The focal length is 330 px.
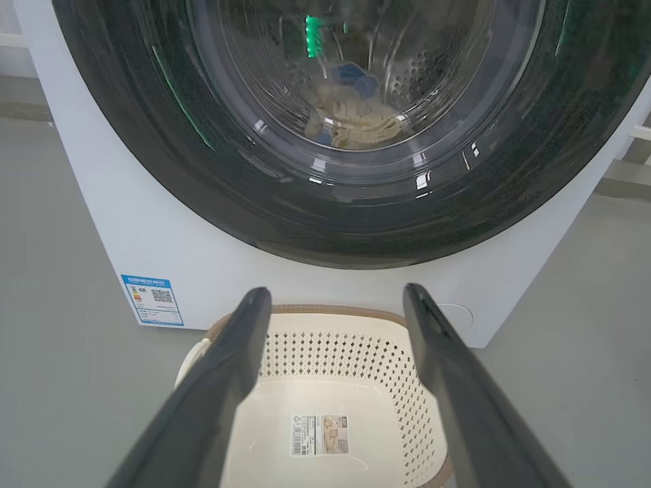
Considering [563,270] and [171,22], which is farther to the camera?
[563,270]

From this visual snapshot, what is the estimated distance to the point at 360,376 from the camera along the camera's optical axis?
20.13 inches

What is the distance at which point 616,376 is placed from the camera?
0.563 metres

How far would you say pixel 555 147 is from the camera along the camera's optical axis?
29.2cm

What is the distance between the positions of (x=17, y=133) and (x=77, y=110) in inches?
33.28

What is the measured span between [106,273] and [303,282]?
16.10 inches

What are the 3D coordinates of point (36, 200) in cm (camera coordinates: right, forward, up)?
(-63.3, 74.1, 9.6)

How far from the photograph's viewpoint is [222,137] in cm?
32.8

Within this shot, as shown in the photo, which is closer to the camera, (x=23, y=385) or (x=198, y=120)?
(x=198, y=120)

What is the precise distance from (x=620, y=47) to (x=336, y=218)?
0.283 metres

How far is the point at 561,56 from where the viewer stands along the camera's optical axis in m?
0.256

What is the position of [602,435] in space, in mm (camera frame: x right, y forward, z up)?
(427, 478, -297)

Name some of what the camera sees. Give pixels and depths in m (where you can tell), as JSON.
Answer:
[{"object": "clothes", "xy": [354, 122]}, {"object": "basket", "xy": [348, 360], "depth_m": 0.500}, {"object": "washing machine door", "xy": [348, 224], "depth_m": 0.360}]

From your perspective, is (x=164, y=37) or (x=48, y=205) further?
(x=48, y=205)

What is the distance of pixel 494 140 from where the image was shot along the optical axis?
1.037 ft

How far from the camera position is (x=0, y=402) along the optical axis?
44.6cm

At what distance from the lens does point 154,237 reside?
1.379 ft

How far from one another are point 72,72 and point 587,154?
477 millimetres
